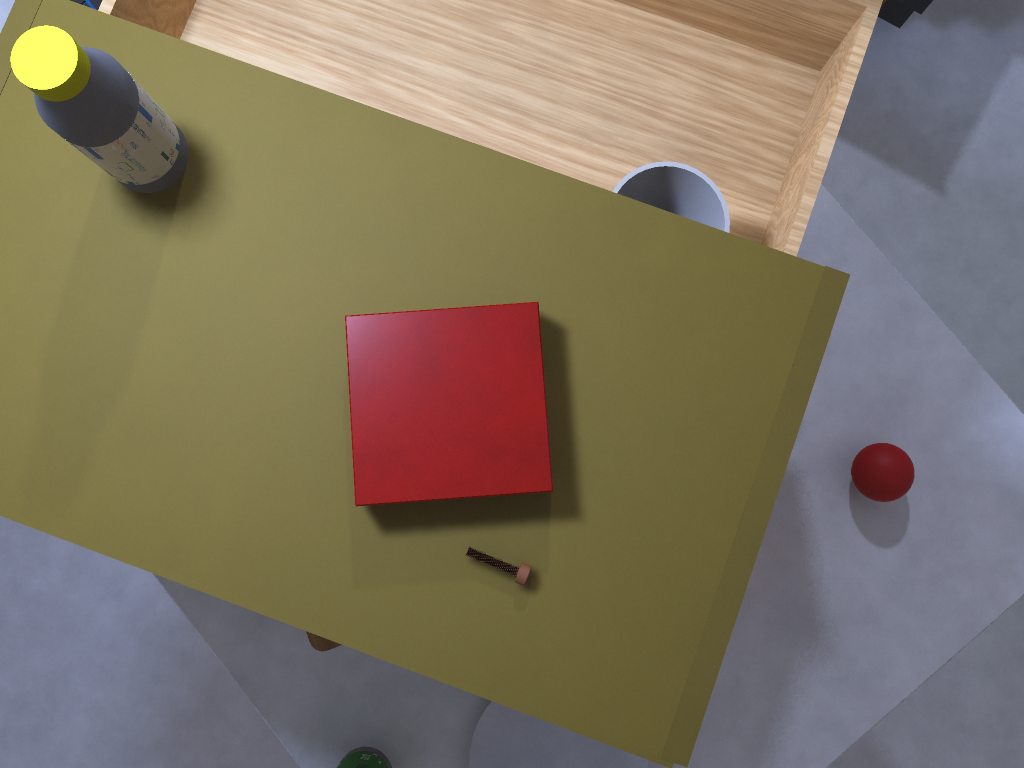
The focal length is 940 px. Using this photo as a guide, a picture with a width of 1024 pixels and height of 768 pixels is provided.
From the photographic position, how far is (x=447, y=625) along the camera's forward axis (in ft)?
1.681

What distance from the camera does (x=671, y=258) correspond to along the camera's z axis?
0.535m

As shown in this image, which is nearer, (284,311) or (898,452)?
(284,311)

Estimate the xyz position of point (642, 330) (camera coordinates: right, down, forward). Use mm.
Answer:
(73, -30, 531)

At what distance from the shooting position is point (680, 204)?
24.42 inches

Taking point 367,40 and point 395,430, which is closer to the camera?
point 395,430

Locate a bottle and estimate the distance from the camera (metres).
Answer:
(100, 109), 0.447 metres

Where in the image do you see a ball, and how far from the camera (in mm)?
(882,472), 880 mm

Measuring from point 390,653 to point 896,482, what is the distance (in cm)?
56.4

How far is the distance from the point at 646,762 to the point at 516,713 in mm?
130

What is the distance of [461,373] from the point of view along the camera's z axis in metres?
0.499

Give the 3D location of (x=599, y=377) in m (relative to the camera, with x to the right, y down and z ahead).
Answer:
(0.049, -0.004, 0.528)

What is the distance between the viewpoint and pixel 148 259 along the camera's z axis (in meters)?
0.535

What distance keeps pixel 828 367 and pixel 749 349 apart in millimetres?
456

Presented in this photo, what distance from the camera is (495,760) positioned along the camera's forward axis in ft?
2.932

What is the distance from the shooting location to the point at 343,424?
52.5 centimetres

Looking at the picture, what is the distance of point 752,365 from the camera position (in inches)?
20.80

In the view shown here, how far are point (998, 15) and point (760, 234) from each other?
1.367 m

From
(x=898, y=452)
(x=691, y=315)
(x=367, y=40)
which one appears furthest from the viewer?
(x=898, y=452)
